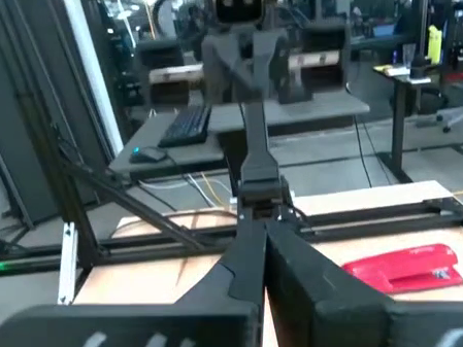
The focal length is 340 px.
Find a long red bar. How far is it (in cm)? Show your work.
Location: (405, 268)
Edge pixels: (399, 250), (405, 291)
Span in pixels = sqrt((405 - 399)**2 + (291 - 250)**2) = 41 px
Actual span ~ 6.1 cm
Depth = focal length * actual span / span in pixels = 340 * 6.1 / 41 = 50.6 cm
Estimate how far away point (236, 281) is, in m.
0.07
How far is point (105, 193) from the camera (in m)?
0.60
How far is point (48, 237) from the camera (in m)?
2.45
